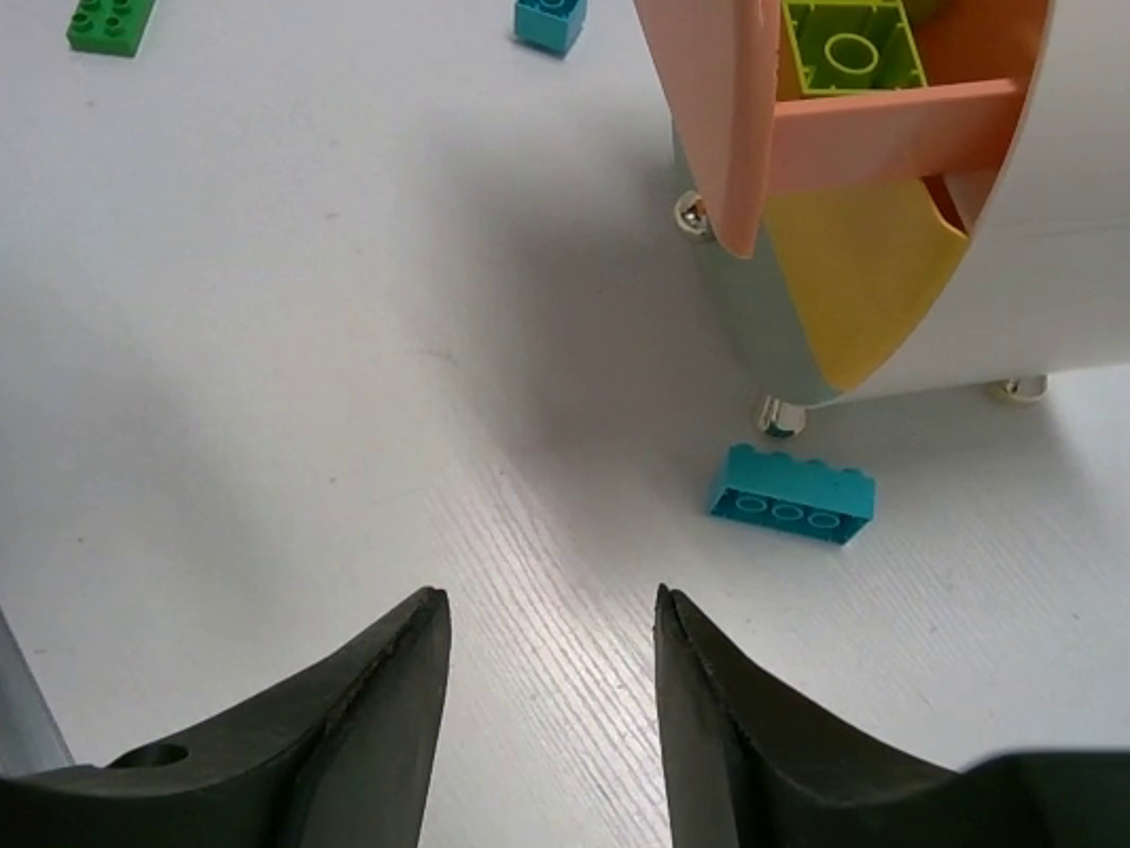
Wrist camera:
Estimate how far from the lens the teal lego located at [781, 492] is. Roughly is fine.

Approximately 34 centimetres

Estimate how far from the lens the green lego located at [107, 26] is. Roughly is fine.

Approximately 43 centimetres

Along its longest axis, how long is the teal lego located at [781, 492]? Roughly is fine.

Approximately 6 centimetres

